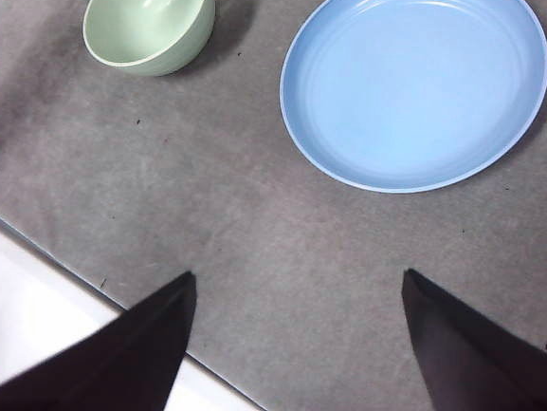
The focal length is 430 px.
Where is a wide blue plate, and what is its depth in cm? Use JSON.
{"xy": [415, 73], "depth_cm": 35.3}
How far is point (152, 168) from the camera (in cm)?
40.7
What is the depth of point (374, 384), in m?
0.290
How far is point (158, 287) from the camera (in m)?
0.364
